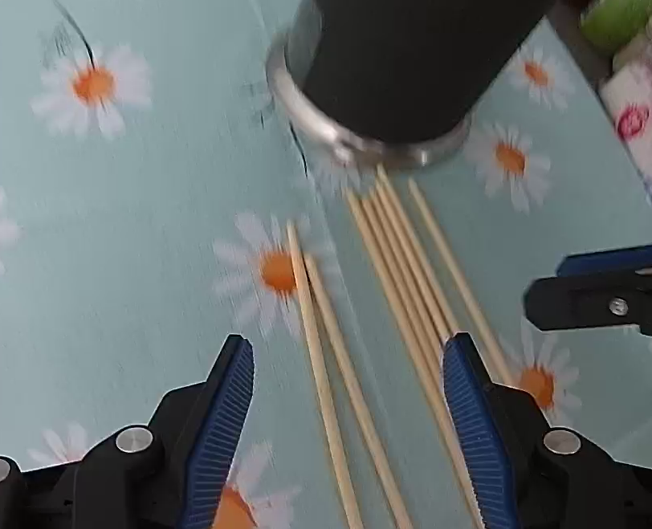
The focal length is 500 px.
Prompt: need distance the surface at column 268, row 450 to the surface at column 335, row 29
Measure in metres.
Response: 0.173m.

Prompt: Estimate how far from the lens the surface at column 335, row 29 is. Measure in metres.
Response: 0.193m.

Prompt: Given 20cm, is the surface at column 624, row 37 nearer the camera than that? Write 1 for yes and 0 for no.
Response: 0

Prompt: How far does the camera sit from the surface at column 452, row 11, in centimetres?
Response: 16.2cm.

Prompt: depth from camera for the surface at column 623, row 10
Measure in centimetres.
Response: 32.8cm.

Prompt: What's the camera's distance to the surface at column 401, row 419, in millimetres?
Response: 200mm.

